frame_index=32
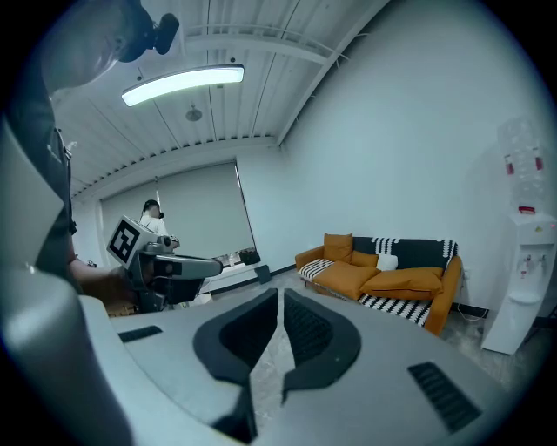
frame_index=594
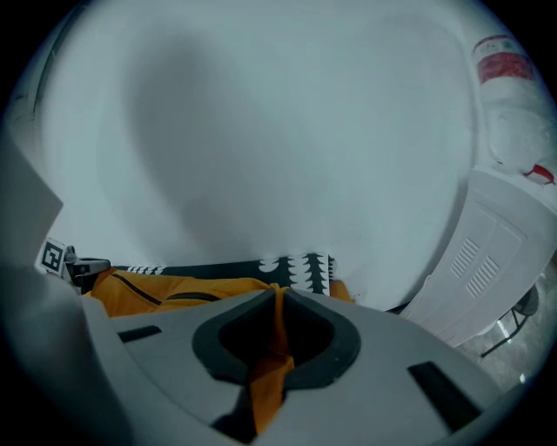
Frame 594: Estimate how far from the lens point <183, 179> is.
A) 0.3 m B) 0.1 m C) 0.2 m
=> C
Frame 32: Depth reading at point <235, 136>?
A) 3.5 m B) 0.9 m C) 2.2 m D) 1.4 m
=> C
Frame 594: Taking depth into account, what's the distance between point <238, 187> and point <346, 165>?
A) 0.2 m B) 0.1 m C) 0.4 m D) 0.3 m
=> A
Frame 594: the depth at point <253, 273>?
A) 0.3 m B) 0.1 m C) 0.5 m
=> A
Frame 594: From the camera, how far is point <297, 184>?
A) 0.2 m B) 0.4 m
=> A
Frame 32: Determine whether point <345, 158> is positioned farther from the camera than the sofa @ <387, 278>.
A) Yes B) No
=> A
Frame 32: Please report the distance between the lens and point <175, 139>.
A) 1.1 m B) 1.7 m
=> B
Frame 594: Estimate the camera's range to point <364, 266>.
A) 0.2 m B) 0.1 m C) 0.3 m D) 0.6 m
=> C
